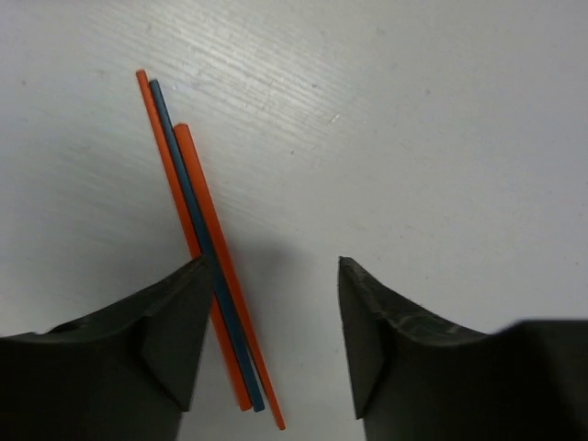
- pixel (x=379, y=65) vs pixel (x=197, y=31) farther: pixel (x=379, y=65)
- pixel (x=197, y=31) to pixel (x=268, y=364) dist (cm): 17.9
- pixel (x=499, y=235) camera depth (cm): 23.1
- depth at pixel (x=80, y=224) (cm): 16.8
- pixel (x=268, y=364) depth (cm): 21.1
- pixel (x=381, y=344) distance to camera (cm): 7.7
